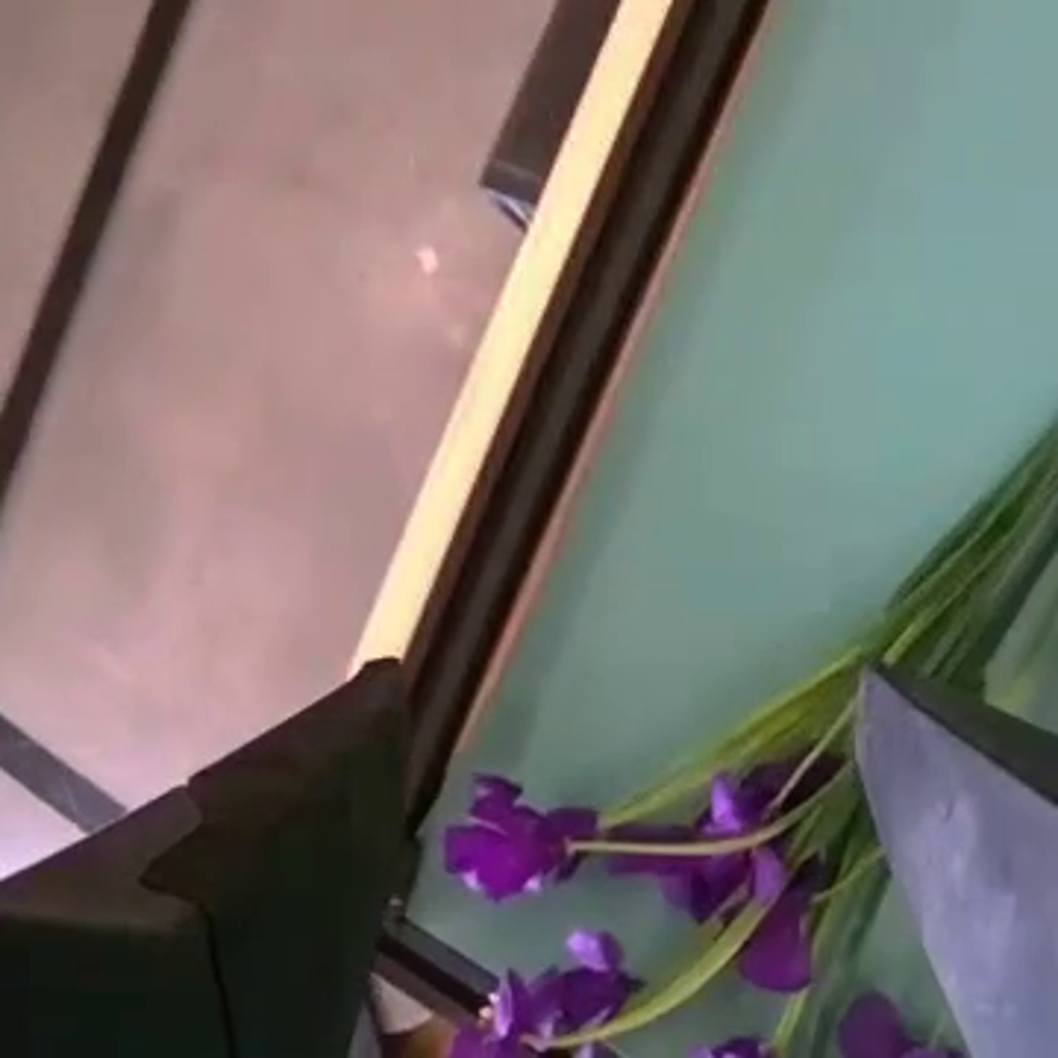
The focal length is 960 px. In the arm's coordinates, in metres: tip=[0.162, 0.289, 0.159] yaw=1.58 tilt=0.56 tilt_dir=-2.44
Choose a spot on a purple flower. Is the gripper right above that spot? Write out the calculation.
Purple flower: at (504, 850)
Spot straight below the gripper: (810, 648)
Error right in the picture: about -0.072 m
Error up in the picture: about -0.050 m
Picture right, in the arm's axes = (cos(yaw), sin(yaw)) = (cos(1.58), sin(1.58)) = (-0.009, 1.000)
Picture up, in the arm's axes = (-sin(yaw), cos(yaw)) = (-1.000, -0.009)
Move = error right * picture right + error up * picture up = -0.072 * (-0.009, 1.000) + (-0.050) * (-1.000, -0.009) = (0.051, -0.072) m
New position = tip + move = (0.162, 0.289) + (0.051, -0.072) = (0.213, 0.217) m
Distance to move = sqrt(0.051^2 + (-0.072)^2) = 0.088 m
Lined up (within 0.02 m)? 0.088 >= 0.02, so no
